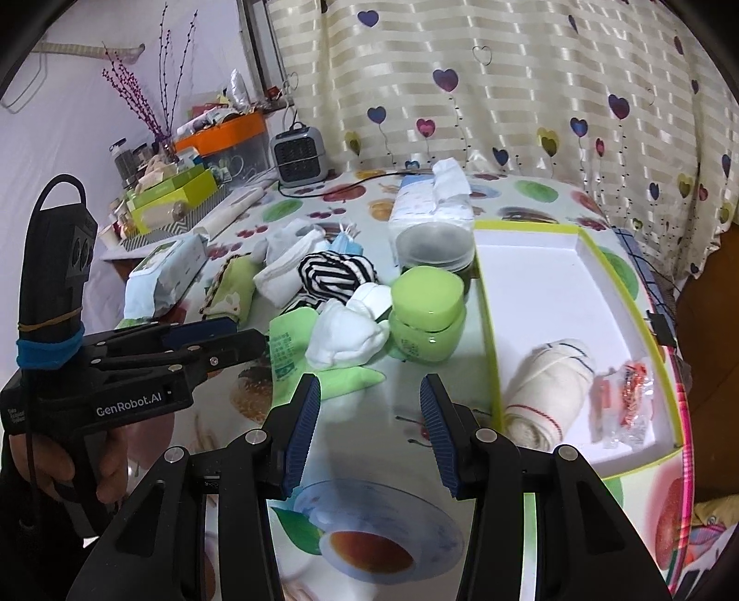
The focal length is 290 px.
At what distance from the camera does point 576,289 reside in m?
0.241

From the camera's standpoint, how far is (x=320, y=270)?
25.3 cm

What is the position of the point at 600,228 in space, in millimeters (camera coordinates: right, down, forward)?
(356, -124, 312)

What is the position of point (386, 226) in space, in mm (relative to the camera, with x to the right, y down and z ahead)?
(26, -117, 386)

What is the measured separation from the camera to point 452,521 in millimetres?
131

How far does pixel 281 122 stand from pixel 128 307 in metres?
0.714

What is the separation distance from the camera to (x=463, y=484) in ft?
0.207

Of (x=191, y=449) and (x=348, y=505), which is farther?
(x=191, y=449)

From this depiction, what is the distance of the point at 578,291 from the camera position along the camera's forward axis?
23.9 cm

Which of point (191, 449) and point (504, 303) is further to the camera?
point (504, 303)

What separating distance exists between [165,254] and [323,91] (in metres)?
0.541

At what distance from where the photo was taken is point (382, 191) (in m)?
0.489

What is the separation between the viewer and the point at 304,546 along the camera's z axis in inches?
5.09

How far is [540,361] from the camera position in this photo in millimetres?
152

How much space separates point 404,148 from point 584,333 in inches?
23.80

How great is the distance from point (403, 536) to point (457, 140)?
75.9 centimetres

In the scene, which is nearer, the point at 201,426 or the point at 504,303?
the point at 201,426

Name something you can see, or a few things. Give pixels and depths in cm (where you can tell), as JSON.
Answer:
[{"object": "rolled cream cloth", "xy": [550, 384], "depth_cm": 13.5}, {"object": "green-rimmed white tray", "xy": [545, 287], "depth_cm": 25.1}, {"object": "green jar", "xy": [427, 319], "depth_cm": 18.1}, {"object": "plastic packet", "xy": [628, 398]}, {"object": "dark lidded jar", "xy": [434, 245], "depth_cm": 23.0}]
